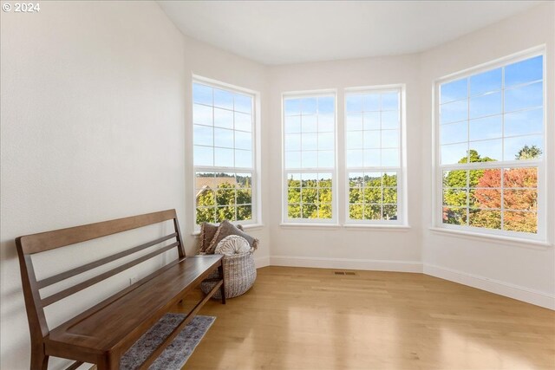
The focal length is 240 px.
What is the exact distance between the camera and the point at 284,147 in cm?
365

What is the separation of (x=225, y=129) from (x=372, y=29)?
2.15m

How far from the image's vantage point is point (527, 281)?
2.47 metres

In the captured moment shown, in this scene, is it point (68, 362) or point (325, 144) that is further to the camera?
point (325, 144)

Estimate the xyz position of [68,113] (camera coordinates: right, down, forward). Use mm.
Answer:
(-1287, -444, 1487)

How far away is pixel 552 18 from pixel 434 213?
2.25 m

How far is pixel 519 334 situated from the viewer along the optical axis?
1934mm

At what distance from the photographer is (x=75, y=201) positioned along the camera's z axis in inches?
59.9

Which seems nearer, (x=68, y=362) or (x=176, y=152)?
(x=68, y=362)

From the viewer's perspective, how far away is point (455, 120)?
3.08 meters

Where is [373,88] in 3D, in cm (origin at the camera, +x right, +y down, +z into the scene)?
(137, -137, 344)

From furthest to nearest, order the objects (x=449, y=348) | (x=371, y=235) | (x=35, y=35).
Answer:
(x=371, y=235)
(x=449, y=348)
(x=35, y=35)

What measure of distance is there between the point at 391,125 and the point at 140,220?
10.9 ft

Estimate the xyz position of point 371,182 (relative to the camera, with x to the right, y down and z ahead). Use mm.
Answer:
(1356, -37, 3475)

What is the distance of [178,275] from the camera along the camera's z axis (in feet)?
6.50

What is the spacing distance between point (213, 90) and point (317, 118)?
1527 millimetres

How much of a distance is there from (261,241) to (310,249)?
0.72m

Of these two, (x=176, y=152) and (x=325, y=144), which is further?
(x=325, y=144)

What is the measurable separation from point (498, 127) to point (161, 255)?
3923 millimetres

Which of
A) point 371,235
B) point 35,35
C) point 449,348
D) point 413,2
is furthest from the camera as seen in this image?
point 371,235

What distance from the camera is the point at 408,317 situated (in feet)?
7.14

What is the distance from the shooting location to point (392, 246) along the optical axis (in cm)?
335

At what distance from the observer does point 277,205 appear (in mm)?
3598
